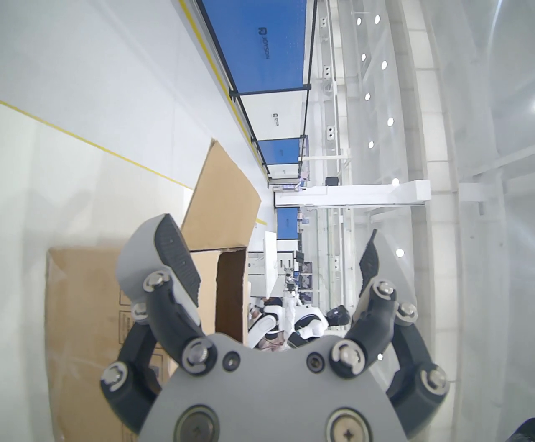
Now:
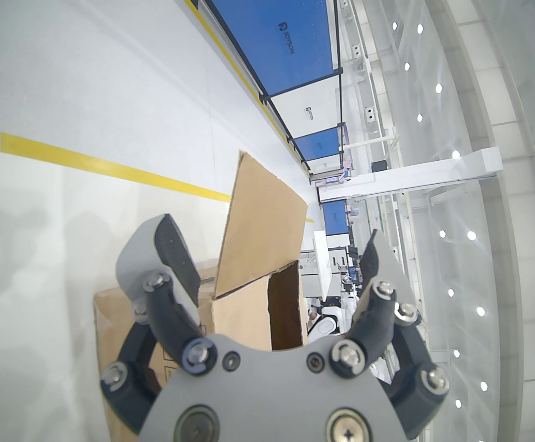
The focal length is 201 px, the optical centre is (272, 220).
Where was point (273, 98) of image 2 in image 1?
[242, 97]
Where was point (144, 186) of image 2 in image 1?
[108, 155]
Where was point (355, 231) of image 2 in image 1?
[304, 238]
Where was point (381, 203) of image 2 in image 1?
[330, 215]
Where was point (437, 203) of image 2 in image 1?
[376, 221]
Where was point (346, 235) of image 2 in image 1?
[295, 241]
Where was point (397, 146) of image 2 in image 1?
[349, 166]
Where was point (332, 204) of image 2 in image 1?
[286, 210]
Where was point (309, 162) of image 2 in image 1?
[269, 166]
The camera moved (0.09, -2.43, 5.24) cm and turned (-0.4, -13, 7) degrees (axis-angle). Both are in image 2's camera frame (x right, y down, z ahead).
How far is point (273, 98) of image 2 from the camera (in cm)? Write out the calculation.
Same point in image 1: (242, 97)
Lens distortion: small
Without the rotation = (242, 97) rotated by (0.4, 13, -7) degrees = (273, 99)
Parallax in y = 99 - 98 = 1 px, too small to triangulate
Depth ~ 277.7 cm
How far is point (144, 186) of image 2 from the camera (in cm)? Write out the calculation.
Same point in image 1: (108, 155)
Lens distortion: too large to triangulate
Depth ~ 28.4 cm
